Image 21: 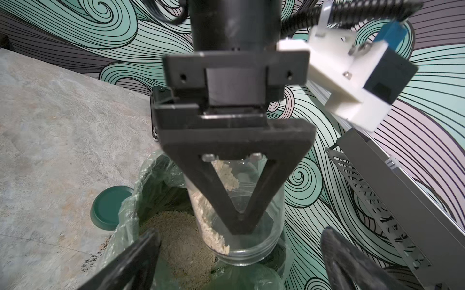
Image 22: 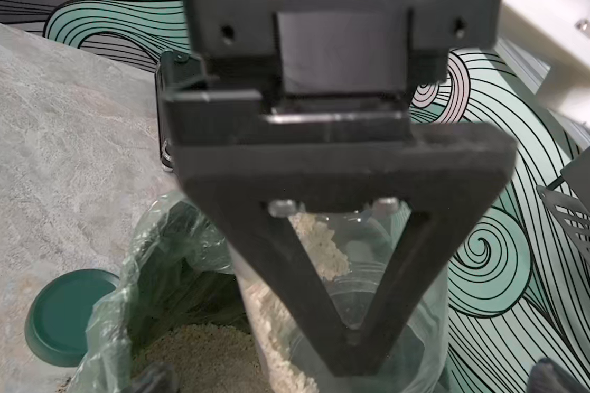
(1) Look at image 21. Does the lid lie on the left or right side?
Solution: left
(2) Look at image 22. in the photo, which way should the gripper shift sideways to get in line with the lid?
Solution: left
